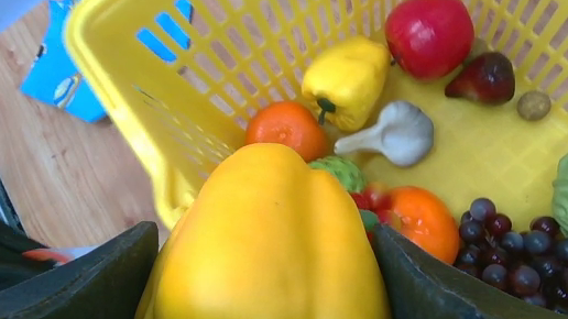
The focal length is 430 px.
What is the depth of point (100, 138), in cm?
50.7
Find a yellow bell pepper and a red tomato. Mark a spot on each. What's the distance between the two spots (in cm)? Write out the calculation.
Yellow bell pepper: at (343, 81), depth: about 37.9 cm
Red tomato: at (429, 30), depth: about 37.1 cm
Gap across the image: about 8.6 cm
Depth gap = 37.9 - 37.1 = 0.8 cm
Straight-line distance = sqrt(gap across the image^2 + depth gap^2) = sqrt(8.6^2 + 0.8^2) = 8.6 cm
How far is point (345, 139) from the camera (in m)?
0.388
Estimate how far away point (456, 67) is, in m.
0.398
